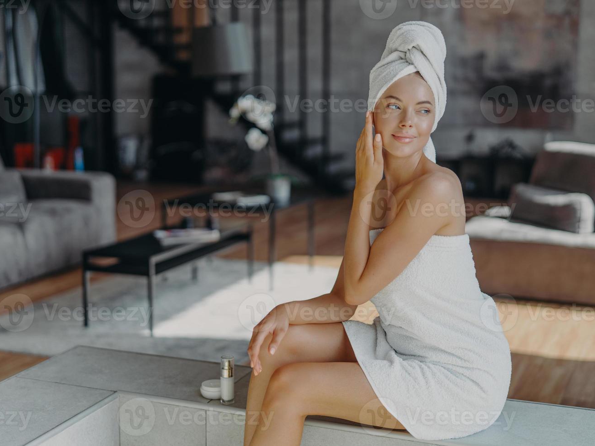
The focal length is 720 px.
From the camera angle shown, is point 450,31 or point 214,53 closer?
point 214,53

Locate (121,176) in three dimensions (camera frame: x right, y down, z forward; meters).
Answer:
(-2.26, -0.60, 9.19)

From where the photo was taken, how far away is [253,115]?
4.57 m

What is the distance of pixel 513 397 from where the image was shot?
8.86 ft

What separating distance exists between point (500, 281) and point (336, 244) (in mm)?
1712

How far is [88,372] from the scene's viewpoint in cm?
217

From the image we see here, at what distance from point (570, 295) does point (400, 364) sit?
266cm

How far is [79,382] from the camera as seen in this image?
6.81 feet

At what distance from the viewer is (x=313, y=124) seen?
29.1 ft

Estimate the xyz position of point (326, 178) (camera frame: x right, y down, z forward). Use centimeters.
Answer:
(33, -51, 822)

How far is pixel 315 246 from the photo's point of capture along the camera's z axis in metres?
5.46

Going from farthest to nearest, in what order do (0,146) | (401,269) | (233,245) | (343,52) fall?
(343,52)
(0,146)
(233,245)
(401,269)

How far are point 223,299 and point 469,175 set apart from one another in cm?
435

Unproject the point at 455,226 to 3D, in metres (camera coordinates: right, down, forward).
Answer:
(0.36, 0.01, 1.61)

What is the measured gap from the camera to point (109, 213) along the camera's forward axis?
198 inches

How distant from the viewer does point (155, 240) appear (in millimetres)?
3763

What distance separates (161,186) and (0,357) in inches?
221

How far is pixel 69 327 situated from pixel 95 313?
0.24 meters

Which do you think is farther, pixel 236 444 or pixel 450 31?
pixel 450 31

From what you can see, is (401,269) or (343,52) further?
(343,52)

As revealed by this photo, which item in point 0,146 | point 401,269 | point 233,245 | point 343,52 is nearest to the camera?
point 401,269

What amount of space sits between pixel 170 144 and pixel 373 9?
298 cm

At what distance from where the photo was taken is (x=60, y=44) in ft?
26.6
